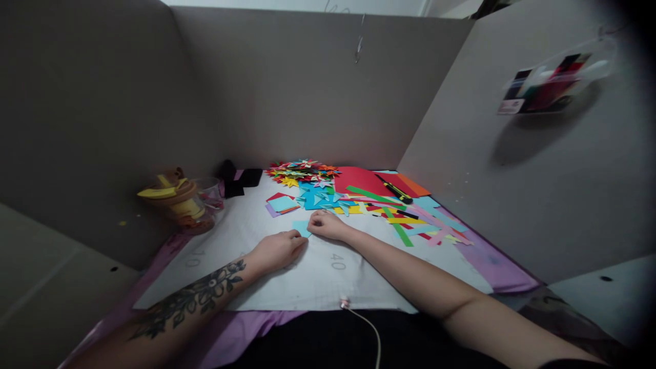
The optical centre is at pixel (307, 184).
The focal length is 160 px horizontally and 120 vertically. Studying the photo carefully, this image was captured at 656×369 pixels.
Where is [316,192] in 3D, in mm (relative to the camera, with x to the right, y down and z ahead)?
(32, 36, 574)

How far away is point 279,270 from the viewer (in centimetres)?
32.6

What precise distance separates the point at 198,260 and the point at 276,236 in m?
0.17

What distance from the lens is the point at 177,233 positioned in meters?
0.41

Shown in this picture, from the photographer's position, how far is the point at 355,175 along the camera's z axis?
0.68 meters

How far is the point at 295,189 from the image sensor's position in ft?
1.95

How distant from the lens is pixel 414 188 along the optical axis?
2.037ft

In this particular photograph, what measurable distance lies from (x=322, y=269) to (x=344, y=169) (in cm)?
53.0

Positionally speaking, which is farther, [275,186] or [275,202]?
[275,186]

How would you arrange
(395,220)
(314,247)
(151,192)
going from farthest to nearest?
(395,220) → (314,247) → (151,192)

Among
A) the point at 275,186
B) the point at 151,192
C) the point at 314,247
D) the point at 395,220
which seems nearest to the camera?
the point at 151,192

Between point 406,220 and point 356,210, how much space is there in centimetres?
14.4

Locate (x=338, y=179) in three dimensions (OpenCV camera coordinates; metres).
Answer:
(0.129, -0.029, 0.655)

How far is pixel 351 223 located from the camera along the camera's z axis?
1.487 feet

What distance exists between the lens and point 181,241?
38.4cm

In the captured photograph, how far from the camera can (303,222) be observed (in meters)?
0.45

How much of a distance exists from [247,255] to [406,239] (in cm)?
37.8

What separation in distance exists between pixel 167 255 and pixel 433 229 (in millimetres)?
661

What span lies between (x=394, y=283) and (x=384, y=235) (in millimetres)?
144

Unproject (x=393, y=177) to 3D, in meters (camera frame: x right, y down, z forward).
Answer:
(0.383, -0.045, 0.714)

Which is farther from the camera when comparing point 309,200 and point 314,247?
point 309,200

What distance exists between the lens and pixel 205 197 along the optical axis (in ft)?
1.62
